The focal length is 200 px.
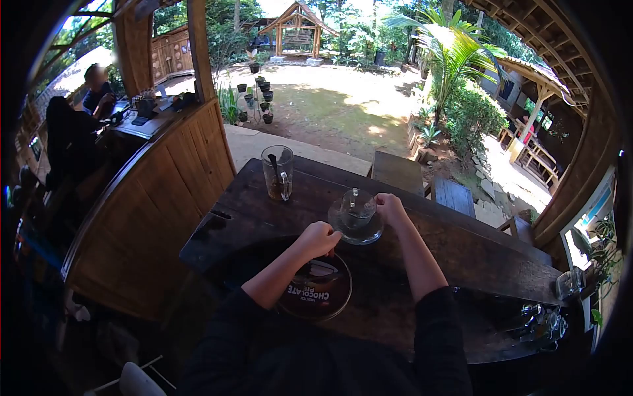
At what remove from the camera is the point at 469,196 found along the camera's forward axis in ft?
3.322

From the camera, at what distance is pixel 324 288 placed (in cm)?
45.1

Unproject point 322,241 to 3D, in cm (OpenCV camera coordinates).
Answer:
(0.5, 7.4, 38.9)

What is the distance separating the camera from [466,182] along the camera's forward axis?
233.0 centimetres

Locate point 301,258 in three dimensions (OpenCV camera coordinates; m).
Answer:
(-0.035, 0.104, 0.371)

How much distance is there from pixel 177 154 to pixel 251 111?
8.837 ft

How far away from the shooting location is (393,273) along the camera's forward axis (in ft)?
1.896

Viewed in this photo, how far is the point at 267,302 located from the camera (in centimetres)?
34.6

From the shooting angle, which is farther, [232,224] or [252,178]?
[252,178]

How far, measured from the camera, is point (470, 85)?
2.144 metres

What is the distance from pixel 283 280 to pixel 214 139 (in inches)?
46.04

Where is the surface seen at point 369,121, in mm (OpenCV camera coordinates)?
(980, -1595, 3668)

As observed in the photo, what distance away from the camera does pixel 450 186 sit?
1.057 m

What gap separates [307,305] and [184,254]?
1.052 feet

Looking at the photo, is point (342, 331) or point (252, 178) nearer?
point (342, 331)

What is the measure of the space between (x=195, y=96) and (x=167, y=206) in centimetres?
68.2

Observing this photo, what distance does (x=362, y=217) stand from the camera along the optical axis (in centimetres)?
47.5

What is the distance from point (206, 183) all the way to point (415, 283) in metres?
1.343

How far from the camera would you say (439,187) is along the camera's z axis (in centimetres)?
103.1

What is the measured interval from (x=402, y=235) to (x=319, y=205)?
0.225 m
